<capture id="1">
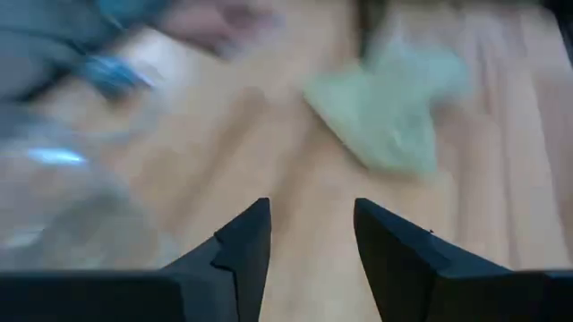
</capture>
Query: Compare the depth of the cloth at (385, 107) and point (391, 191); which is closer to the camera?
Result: point (391, 191)
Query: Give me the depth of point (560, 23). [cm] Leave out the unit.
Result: 48.9
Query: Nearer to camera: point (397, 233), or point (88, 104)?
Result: point (397, 233)
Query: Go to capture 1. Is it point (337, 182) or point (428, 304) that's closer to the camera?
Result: point (428, 304)
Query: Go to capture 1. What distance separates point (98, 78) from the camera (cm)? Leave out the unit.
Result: 42.0
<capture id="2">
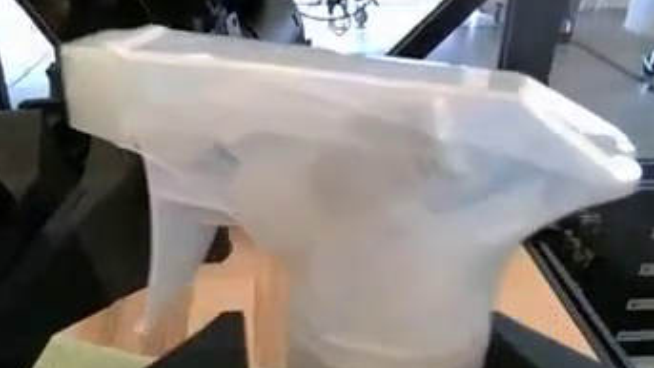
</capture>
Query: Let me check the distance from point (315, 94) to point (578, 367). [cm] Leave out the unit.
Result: 5.1
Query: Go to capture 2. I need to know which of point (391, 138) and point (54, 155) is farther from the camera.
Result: point (54, 155)
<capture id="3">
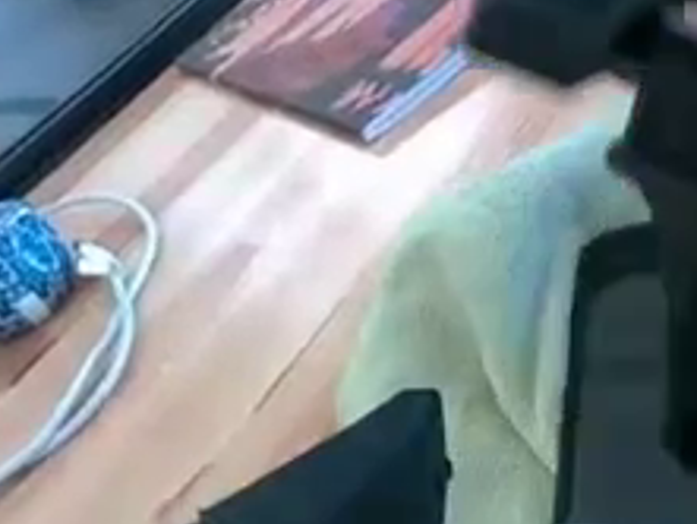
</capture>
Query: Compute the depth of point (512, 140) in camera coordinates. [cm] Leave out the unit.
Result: 44.2
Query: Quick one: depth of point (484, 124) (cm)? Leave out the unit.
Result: 46.3
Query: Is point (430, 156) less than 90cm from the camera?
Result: Yes.
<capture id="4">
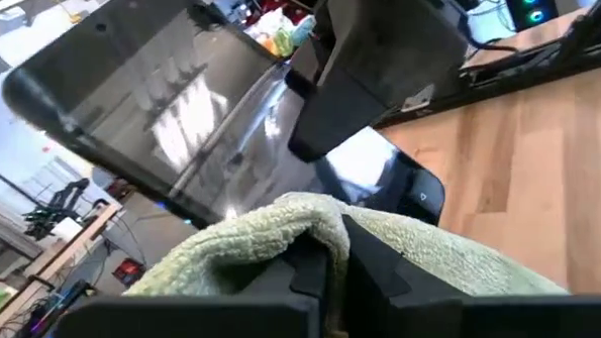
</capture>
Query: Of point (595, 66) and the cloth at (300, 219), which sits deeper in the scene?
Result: point (595, 66)
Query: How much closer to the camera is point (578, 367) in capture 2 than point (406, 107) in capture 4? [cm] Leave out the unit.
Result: 47.9
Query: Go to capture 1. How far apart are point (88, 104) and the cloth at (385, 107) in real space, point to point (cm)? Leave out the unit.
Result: 44.5
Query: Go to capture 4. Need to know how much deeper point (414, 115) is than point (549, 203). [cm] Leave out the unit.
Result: 25.8
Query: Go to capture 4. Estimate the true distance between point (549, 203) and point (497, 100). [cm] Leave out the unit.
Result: 20.4
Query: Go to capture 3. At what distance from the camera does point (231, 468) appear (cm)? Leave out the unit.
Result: 37.1
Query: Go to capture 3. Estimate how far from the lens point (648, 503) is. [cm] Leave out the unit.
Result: 24.8
